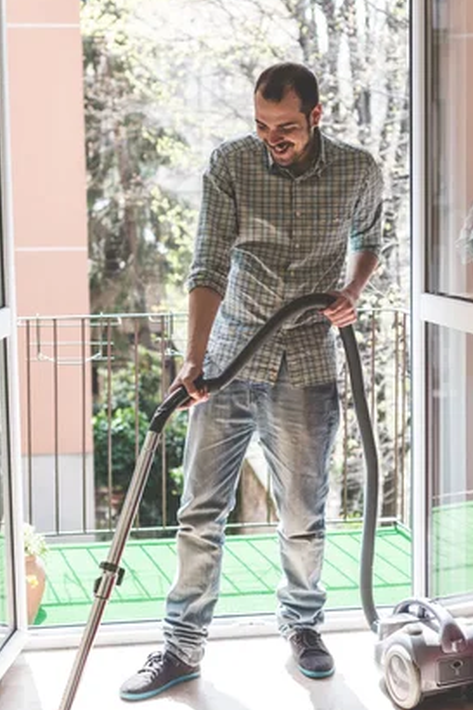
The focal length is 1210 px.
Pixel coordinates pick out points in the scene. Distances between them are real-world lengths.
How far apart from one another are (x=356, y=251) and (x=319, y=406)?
0.44 meters

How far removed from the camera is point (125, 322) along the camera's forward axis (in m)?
9.00

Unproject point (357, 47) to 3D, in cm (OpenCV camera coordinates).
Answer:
(79, -201, 778)

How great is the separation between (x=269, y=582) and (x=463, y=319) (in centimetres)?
162

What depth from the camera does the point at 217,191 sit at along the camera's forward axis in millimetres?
3026

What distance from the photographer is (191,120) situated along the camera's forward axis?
8725mm

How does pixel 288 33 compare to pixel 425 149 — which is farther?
pixel 288 33

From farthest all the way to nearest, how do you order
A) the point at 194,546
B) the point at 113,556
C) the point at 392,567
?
the point at 392,567 → the point at 194,546 → the point at 113,556

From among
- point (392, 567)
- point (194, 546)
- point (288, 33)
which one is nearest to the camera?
point (194, 546)

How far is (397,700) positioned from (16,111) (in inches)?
244

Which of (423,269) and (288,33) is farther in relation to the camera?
(288,33)

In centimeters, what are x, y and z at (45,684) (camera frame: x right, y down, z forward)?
(-51, 88, 326)

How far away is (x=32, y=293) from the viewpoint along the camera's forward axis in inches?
325

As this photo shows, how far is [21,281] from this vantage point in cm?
827

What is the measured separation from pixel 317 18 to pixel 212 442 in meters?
5.37

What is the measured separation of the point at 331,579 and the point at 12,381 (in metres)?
1.58

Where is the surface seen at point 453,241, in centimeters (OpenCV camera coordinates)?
(60, -31, 330)

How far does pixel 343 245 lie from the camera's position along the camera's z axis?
3.15 metres

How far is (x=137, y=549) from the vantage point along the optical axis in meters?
4.89

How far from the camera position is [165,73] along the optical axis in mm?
8642

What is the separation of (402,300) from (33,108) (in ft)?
9.63

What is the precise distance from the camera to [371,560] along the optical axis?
3.21 m

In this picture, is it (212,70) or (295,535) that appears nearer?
(295,535)
